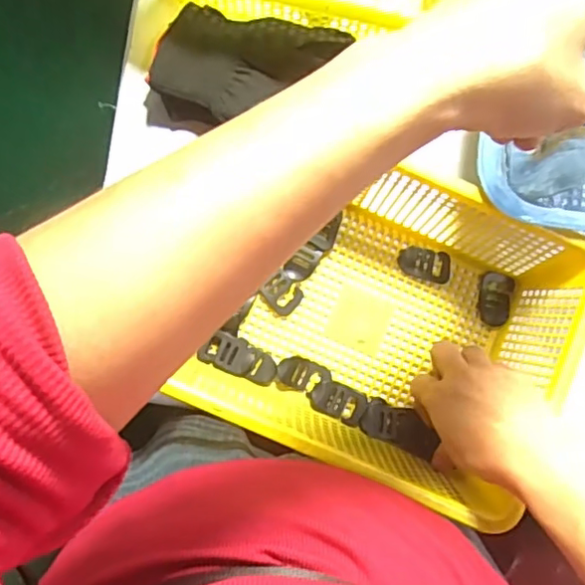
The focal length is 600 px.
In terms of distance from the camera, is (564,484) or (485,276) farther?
(485,276)

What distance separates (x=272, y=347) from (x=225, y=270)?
0.988 ft

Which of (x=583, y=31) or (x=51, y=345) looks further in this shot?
(x=583, y=31)

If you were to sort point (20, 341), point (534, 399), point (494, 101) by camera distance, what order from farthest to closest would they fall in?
point (534, 399), point (494, 101), point (20, 341)

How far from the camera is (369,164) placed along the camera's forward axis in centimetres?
18.7

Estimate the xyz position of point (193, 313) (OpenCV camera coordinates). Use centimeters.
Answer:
(-2.9, 0.6, 17.4)

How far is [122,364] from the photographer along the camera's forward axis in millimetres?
165

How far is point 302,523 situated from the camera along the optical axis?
30.0cm

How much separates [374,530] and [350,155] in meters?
0.210

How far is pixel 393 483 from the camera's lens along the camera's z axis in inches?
15.05

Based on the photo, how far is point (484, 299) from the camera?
48.7 centimetres

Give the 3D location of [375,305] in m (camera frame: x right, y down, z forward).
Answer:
(0.067, 0.011, 0.480)

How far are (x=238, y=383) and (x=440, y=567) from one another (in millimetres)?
228

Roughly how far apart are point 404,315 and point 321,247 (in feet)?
0.283

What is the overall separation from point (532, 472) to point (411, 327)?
17.3 centimetres

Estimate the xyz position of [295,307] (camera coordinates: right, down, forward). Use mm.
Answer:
(3, 12, 474)

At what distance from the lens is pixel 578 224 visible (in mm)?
392

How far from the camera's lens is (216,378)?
487 millimetres

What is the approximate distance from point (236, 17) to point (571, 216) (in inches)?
11.85

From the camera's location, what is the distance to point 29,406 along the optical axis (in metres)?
0.150

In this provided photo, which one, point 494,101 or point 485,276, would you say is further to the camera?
point 485,276

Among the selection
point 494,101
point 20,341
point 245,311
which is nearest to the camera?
point 20,341

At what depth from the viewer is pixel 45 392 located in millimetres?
150
